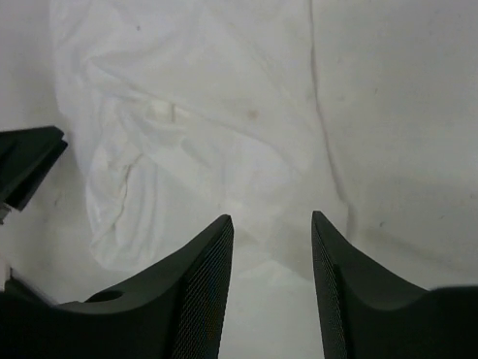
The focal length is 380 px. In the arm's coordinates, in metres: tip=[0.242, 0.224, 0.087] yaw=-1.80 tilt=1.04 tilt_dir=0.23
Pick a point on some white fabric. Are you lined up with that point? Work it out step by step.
White fabric: pixel (181, 35)
Going straight down, the gripper lands at: (355, 208)
Error right in the picture ≈ -0.136 m
Error up in the picture ≈ 0.123 m
Picture right, in the arm's axes = (cos(yaw), sin(yaw)) = (cos(-1.80), sin(-1.80)) = (-0.227, -0.974)
Picture up, in the arm's axes = (-sin(yaw), cos(yaw)) = (0.974, -0.227)
Move = error right × picture right + error up × picture up = -0.136 × (-0.227, -0.974) + 0.123 × (0.974, -0.227) = (0.151, 0.105) m
New position = tip + move = (0.242, 0.224) + (0.151, 0.105) = (0.393, 0.329) m
Length of the move = √(0.151² + 0.105²) = 0.184 m
Lined up (within 0.02 m)? 0.184 ≥ 0.02, so no
